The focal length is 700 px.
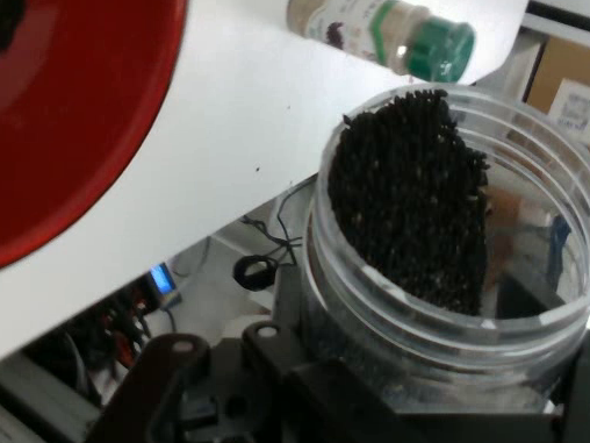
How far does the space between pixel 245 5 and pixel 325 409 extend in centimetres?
30.3

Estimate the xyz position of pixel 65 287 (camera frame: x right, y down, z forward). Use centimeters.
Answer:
(-11.3, 3.3, 34.9)

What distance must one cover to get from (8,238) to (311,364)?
144 mm

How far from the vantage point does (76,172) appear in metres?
0.247

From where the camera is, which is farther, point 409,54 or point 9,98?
point 409,54

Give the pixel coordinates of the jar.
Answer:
(466, 276)

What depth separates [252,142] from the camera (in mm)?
438

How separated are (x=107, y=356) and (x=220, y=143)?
1.280ft

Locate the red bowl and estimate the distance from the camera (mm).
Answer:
(58,124), 250 mm

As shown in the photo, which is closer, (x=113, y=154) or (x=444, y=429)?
(x=444, y=429)

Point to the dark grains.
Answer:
[412,212]

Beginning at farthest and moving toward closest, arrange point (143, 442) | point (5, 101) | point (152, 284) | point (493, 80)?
point (493, 80) → point (152, 284) → point (5, 101) → point (143, 442)

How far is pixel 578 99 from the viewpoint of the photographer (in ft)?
4.344

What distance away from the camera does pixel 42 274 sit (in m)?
0.332

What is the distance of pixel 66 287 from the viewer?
1.145ft

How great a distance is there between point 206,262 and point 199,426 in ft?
4.019

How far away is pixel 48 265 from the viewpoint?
1.091ft

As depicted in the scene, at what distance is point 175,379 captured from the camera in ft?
0.418

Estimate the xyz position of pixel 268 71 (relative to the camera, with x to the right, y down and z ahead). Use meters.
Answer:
(-0.016, -0.089, 0.418)

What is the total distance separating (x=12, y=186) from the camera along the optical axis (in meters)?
0.238
